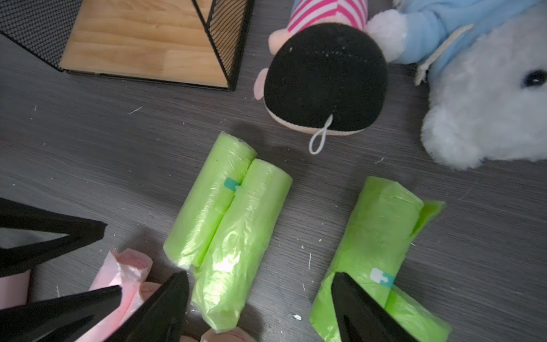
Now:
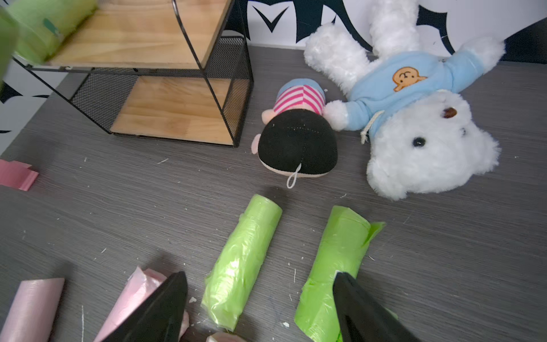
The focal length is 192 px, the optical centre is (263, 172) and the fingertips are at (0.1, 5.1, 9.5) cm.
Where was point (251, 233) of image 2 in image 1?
[254, 214]
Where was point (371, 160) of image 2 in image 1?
[432, 109]
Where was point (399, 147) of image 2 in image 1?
[492, 88]
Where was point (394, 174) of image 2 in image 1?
[469, 132]
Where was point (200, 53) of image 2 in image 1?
out of view
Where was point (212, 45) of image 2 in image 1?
out of view
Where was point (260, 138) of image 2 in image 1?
[268, 74]
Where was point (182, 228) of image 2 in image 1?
[166, 200]
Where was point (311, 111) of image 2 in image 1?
[351, 27]
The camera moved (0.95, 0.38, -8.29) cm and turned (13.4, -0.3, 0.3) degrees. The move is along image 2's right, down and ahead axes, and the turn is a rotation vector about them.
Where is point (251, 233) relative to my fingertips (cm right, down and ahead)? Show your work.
Match in image 1: (254, 214)
Lens distortion: small
Without the rotation = (254, 214) rotated by (-13.4, 0.3, -0.3) degrees = (255, 265)
Parallax in y = 265 - 233 = 32 px
Pixels from centre = 265 - 172 = 93 px
Depth = (focal length * move down - pixels from centre * move ahead) / parallax = (192 * 0.38 - 93 * (-8.29)) / 32 = (72.96 - (-770.97)) / 32 = 843.93 / 32 = 26.4 cm
Right of the camera ≈ -1.6 cm
Down from the camera ≈ 7.8 cm
From the fingertips = (right, down, depth) - fingertips = (-1.6, 7.8, 26.4) - (0.1, 5.1, 9.5) = (-1.7, 2.7, 16.9) cm
Between the fingers? no
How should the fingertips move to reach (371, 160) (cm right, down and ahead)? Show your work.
Match in image 1: (432, 109)
Lens distortion: small
Without the rotation = (432, 109) rotated by (-13.4, 0.3, -0.3) degrees = (426, 155)
Parallax in x = 426 - 371 = 55 px
Pixels from centre = 426 - 263 = 163 px
Depth = (focal length * move right - pixels from centre * move ahead) / parallax = (192 * 0.95 - 163 * (-8.29)) / 55 = (182.4 - (-1351.27)) / 55 = 1533.67 / 55 = 27.9 cm
Right of the camera = (x - centre x) * depth / focal length = (371 - 263) * 27.9 / 192 = 15.7 cm
Down from the camera = (y - centre y) * depth / focal length = (160 - 172) * 27.9 / 192 = -1.7 cm
From the fingertips = (right, down, depth) - fingertips = (15.7, -1.7, 27.9) - (0.1, 5.1, 9.5) = (15.6, -6.8, 18.4) cm
Between the fingers? no
